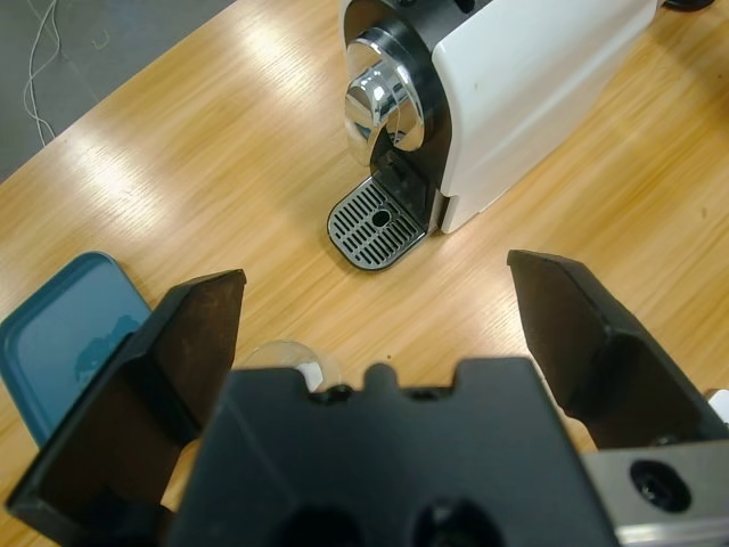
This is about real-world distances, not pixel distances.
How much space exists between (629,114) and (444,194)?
0.943ft

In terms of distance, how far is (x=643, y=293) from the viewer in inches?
12.91

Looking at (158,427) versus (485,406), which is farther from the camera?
(158,427)

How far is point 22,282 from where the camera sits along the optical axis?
1.244 feet

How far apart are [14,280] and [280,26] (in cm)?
43.8

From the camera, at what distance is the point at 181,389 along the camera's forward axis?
82 mm

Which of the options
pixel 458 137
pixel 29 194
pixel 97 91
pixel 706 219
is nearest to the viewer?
pixel 458 137

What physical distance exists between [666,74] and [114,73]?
1.821 m

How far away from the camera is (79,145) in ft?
1.332

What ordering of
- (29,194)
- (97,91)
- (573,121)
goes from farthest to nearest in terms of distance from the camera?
(97,91)
(29,194)
(573,121)

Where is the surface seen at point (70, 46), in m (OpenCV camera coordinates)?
(-1.315, -1.084, 1.402)

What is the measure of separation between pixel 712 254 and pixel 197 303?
456mm

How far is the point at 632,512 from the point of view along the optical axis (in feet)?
0.139

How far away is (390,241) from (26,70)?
2.103 metres

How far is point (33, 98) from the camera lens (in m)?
1.366

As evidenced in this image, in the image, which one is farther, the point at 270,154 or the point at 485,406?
the point at 270,154

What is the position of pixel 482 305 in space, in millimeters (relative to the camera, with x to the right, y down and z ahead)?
(110, 10, 337)

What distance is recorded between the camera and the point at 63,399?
0.348 m

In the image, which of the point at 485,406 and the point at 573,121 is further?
the point at 573,121

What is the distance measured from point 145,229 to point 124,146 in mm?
114

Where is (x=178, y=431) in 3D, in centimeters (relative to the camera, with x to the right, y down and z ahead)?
(-4.9, 3.4, 8.4)

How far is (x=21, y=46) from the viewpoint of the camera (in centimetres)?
143.4

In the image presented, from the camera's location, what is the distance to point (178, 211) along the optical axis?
380 millimetres
